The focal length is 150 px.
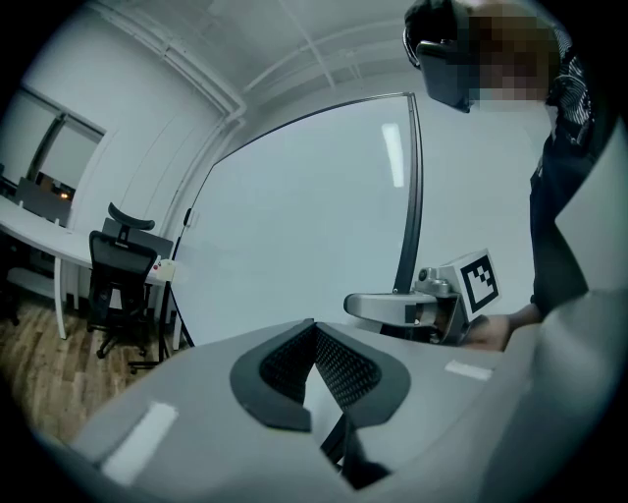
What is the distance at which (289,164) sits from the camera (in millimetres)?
354

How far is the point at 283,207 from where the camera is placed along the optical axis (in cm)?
31.6

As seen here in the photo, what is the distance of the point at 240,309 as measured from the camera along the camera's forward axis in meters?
0.300

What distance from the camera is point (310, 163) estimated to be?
315mm

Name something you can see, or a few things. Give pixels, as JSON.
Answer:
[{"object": "wood floor", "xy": [39, 363]}, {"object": "office chair", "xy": [124, 259]}, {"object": "whiteboard", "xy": [294, 225]}]

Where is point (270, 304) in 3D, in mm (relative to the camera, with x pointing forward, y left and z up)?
(263, 81, -100)

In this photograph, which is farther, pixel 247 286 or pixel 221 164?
pixel 221 164

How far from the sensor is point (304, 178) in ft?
1.016

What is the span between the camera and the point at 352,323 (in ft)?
0.604

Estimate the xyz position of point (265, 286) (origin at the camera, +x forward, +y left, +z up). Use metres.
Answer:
(0.280, 0.095, -0.071)

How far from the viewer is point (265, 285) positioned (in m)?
0.281

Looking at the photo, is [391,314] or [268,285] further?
[268,285]

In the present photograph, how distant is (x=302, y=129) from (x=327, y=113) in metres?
0.090

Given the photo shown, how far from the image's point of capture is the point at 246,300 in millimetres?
298

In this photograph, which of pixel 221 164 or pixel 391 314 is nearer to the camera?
pixel 391 314

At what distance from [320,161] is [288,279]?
262 millimetres

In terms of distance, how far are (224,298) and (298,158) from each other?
0.412 metres

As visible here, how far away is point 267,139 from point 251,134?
2.030 metres
